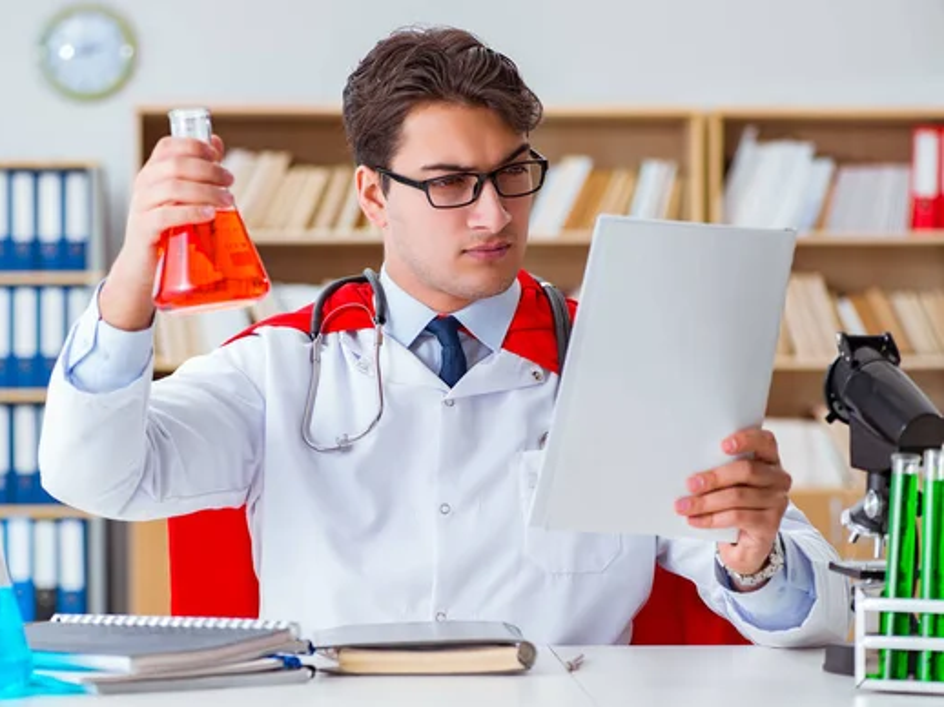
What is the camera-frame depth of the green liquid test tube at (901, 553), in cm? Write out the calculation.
Opposite edges: (905, 453), (894, 679)
Actual size parallel to the image plane ≈ 22.7 cm
Apparent size = √((905 − 894)² + (679 − 453)²) = 226 px
Focal length ≈ 2510 px
Distance = focal length × actual size ÷ apparent size = 2510 × 22.7 ÷ 226 = 252.1 cm
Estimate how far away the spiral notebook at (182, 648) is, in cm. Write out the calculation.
Opposite edges: (28, 643), (305, 648)
Actual size parallel to the image plane ≈ 28.2 cm
Apparent size = √((305 − 28)² + (648 − 643)²) = 277 px
Distance = focal length × actual size ÷ apparent size = 2510 × 28.2 ÷ 277 = 255.5 cm
